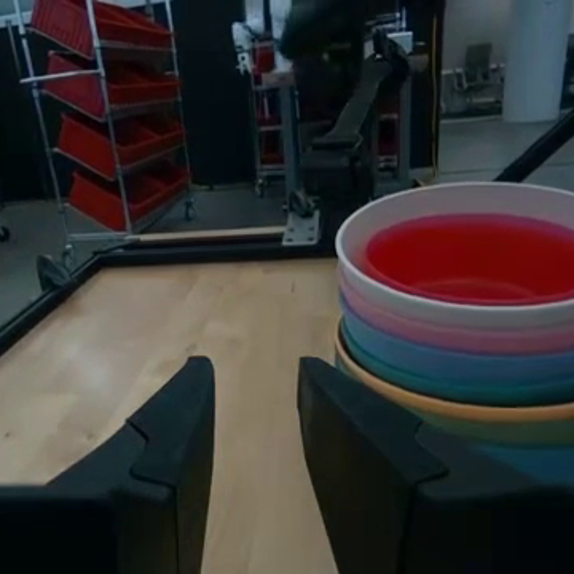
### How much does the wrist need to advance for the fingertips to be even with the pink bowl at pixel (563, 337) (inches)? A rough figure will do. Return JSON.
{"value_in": 4}

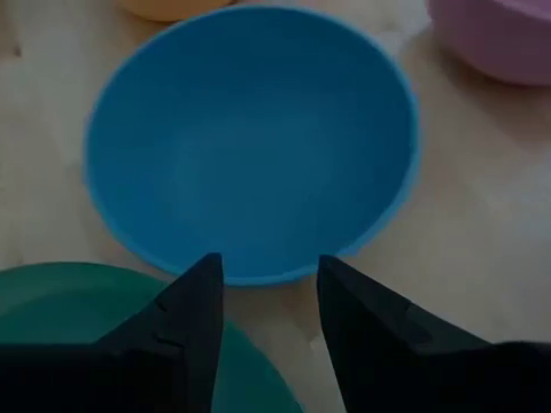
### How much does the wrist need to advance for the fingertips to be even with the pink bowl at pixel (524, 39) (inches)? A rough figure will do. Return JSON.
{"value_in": 4}

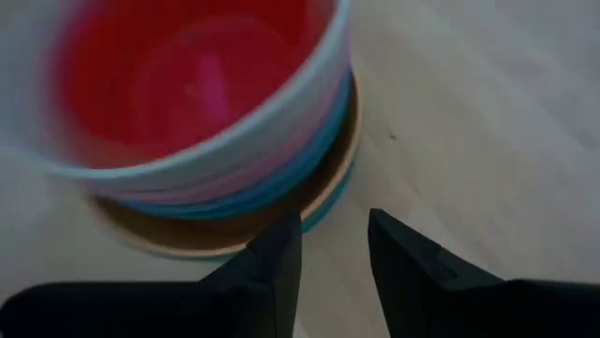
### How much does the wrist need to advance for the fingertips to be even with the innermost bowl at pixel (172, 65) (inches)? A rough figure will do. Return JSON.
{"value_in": 4}

